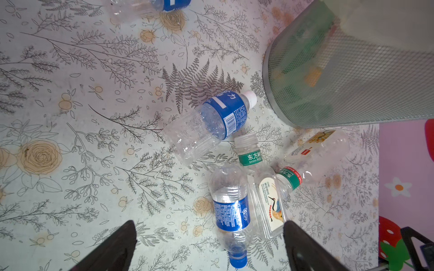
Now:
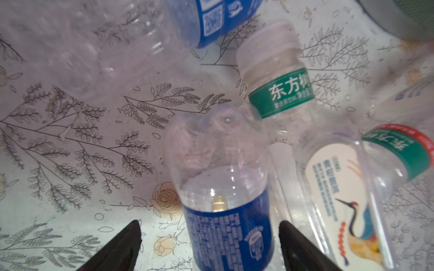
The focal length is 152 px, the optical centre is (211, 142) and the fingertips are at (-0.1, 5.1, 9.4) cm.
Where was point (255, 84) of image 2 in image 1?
[241, 152]
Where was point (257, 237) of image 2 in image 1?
[245, 211]
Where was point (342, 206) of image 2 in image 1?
[270, 199]
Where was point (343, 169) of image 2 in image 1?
[270, 186]
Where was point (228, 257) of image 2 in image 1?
[236, 219]
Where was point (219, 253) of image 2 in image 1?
[233, 218]
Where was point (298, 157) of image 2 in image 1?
[256, 181]
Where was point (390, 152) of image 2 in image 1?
[286, 178]
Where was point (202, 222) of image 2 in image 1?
[227, 207]
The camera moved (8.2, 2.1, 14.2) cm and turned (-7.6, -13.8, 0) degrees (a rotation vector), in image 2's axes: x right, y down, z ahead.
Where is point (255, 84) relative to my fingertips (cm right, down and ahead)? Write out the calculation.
Match in image 1: (241, 152)
Lens distortion: small, but non-square pixels can throw off triangulation
Depth by eye ~ 10.2 cm
Right of the camera ~ 3.0 cm
Down from the camera ~ -3.6 cm
From the fingertips = (right, down, depth) - fingertips = (3.0, -3.6, 10.2) - (-0.1, 5.1, 9.4) = (3.1, -8.7, 0.8) cm
Is that point where the fingertips would close? no
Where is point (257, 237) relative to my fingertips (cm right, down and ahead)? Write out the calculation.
Match in image 1: (245, 211)
Lens distortion: small, but non-square pixels can throw off triangulation
Depth by eye ~ 8.2 cm
Right of the camera ~ 2.5 cm
Down from the camera ~ 4.8 cm
From the fingertips = (right, down, depth) - fingertips = (2.5, 4.8, 8.2) - (-0.1, 5.1, 9.4) = (2.6, -0.3, -1.2) cm
Is that point where the fingertips would close? maybe
